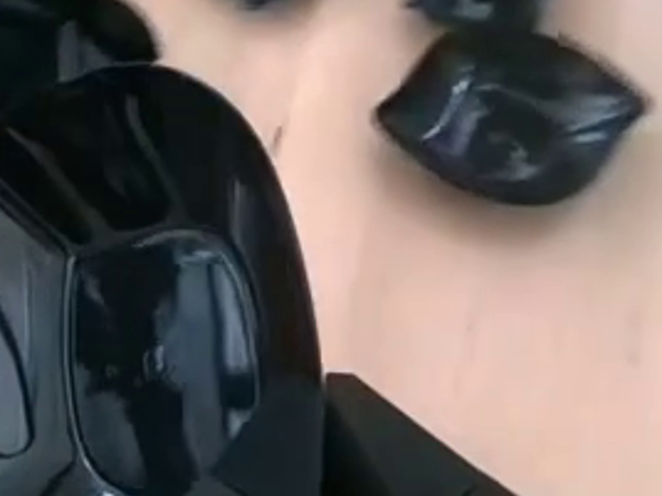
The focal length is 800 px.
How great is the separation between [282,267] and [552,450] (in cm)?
22.9

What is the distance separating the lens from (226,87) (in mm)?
388

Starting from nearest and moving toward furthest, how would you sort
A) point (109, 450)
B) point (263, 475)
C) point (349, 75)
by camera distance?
point (263, 475) < point (109, 450) < point (349, 75)

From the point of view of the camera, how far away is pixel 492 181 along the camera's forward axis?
346mm

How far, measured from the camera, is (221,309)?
0.130 metres

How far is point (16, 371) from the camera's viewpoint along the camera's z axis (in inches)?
5.39

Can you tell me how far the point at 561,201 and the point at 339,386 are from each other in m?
0.281

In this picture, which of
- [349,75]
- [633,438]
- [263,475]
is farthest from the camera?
[349,75]

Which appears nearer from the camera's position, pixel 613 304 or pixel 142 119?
pixel 142 119

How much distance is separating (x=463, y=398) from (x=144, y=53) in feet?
0.693

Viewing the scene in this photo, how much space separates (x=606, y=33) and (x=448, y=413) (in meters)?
0.197

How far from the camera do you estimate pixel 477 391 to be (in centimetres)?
33.1

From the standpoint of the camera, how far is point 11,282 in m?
0.141

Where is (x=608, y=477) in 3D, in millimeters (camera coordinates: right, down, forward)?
(106, 89, 318)

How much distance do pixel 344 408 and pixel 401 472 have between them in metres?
0.018

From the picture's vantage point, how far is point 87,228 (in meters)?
0.140

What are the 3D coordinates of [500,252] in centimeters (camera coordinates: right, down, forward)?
(7.1, 0.3, 35.4)

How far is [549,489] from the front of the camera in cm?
31.7

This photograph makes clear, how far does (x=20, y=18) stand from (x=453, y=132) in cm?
20.9

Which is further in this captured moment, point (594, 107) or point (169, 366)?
point (594, 107)

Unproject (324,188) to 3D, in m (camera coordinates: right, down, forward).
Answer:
(-0.004, -0.026, 0.366)

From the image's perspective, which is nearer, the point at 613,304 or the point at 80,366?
the point at 80,366

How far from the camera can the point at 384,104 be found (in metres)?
0.359
